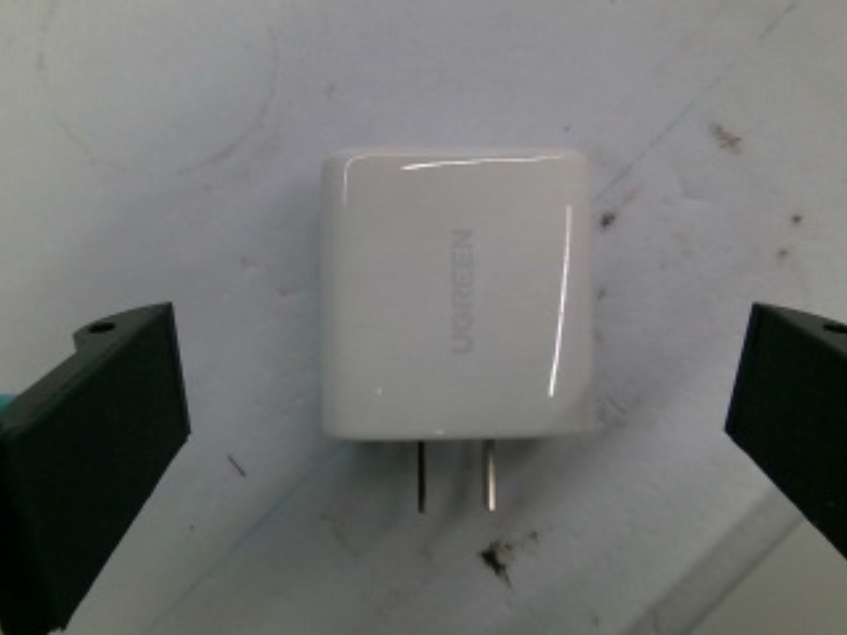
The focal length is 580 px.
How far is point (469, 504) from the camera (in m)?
0.12
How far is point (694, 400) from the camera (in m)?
0.12
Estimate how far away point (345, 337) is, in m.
0.10
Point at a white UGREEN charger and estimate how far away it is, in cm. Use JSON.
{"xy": [456, 231], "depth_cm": 9.9}
